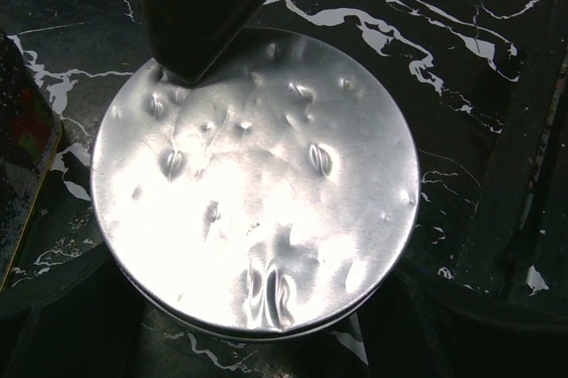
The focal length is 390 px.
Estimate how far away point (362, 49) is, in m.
0.20
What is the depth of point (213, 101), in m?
0.10
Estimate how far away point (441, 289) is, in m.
0.09
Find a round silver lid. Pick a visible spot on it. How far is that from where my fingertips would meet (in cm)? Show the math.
Where the fingertips would meet: pixel (247, 239), depth ≈ 14.9 cm
Round silver lid: pixel (256, 178), depth ≈ 9.1 cm
Forward = object depth − fingertip depth = 9.1 − 14.9 = -5.8 cm
Right of the fingertips ≈ 0.3 cm
Down from the fingertips ≈ -2.1 cm
Total distance = √(forward² + right² + down²) = √((-5.8)² + 0.3² + (-2.1)²) = 6.2 cm
